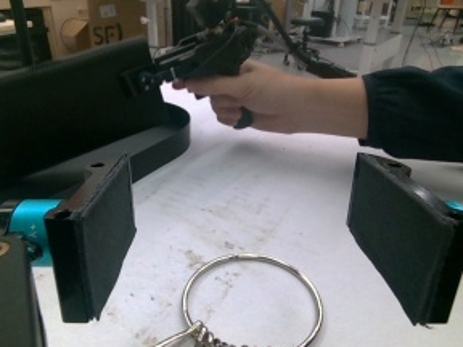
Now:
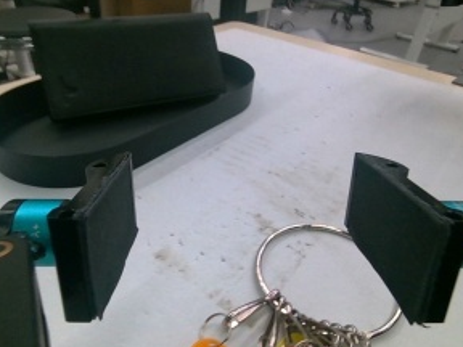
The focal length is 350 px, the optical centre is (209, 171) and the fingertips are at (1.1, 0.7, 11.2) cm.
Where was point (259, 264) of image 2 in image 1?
[187, 299]
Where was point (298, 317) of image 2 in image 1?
[219, 345]
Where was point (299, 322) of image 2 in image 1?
out of view
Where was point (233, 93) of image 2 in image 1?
[174, 135]
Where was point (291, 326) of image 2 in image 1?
out of view
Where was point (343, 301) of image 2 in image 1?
[265, 324]
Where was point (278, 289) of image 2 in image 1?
[202, 320]
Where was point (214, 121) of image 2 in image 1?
[154, 164]
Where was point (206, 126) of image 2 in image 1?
[146, 170]
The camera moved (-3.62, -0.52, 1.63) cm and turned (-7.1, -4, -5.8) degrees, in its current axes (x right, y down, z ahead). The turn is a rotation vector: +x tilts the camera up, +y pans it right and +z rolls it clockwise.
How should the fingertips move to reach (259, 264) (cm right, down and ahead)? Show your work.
Same point in image 1: (187, 299)
Lens distortion: small
With the camera's turn undone = (187, 299) rotated by (7.1, 4, 5.8) degrees = (202, 250)
Disparity in x = 202 - 259 = -57 px
Pixels from centre = 202 - 209 = -7 px
Depth = (focal length * move right - pixels from centre * move ahead) / disparity = (350 * (-3.62) - (-7) * 1.63) / (-57) = (-1267 - (-11.41)) / (-57) = -1255.59 / (-57) = 22.0 cm
Right of the camera = (x - centre x) * depth / focal length = (259 - 209) * 22.0 / 350 = 3.1 cm
Down from the camera = (y - centre y) * depth / focal length = (264 - 171) * 22.0 / 350 = 5.8 cm
Offset = (right, down, depth) - fingertips = (3.1, 5.8, 22.0) - (1.1, 0.7, 11.2) = (2.0, 5.1, 10.8) cm
Between the fingers? no
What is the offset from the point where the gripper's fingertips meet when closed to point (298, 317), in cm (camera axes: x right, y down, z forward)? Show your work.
Same point in image 1: (219, 345)
Lens distortion: small
With the camera's turn undone = (219, 345) rotated by (7.1, 4, 5.8) degrees = (228, 296)
Disparity in x = 228 - 298 = -70 px
Pixels from centre = 228 - 209 = 19 px
Depth = (focal length * move right - pixels from centre * move ahead) / disparity = (350 * (-3.62) - 19 * 1.63) / (-70) = (-1267 - 30.97) / (-70) = -1297.97 / (-70) = 18.5 cm
Right of the camera = (x - centre x) * depth / focal length = (298 - 209) * 18.5 / 350 = 4.7 cm
Down from the camera = (y - centre y) * depth / focal length = (317 - 171) * 18.5 / 350 = 7.7 cm
Offset = (right, down, depth) - fingertips = (4.7, 7.7, 18.5) - (1.1, 0.7, 11.2) = (3.6, 7.0, 7.3) cm
Between the fingers? no
